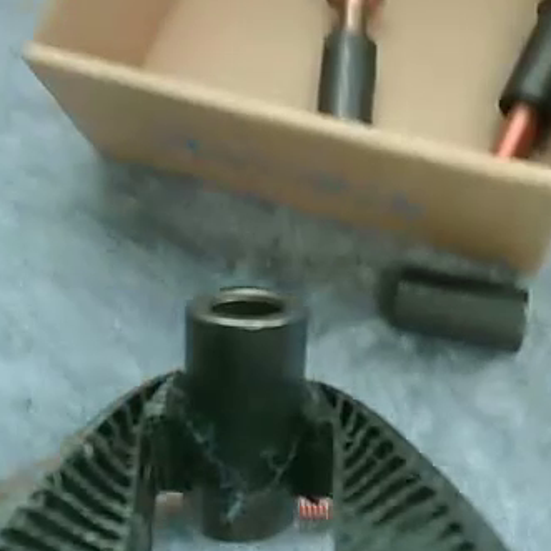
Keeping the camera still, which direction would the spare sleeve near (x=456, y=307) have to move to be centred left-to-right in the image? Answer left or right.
left
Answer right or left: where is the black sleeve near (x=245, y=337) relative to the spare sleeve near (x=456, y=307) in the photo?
left
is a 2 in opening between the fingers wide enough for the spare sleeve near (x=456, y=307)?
yep
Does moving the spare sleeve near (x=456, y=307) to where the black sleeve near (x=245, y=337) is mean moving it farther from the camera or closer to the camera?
closer
